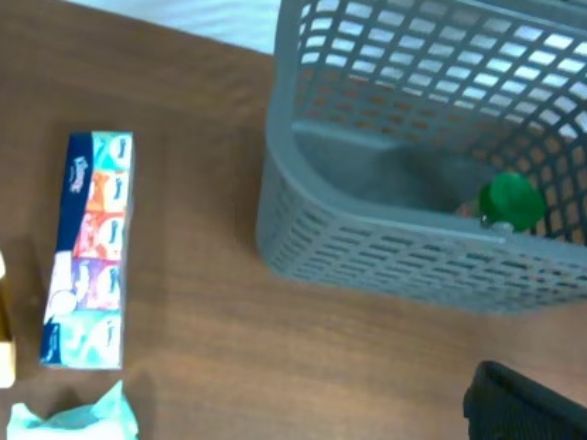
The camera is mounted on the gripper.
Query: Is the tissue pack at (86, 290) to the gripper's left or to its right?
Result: left
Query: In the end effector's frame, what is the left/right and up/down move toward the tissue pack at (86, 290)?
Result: left 16.2 cm; down 18.9 cm
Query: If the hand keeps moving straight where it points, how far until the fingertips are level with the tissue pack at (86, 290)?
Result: 31.6 cm
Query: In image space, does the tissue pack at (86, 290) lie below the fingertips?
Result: no
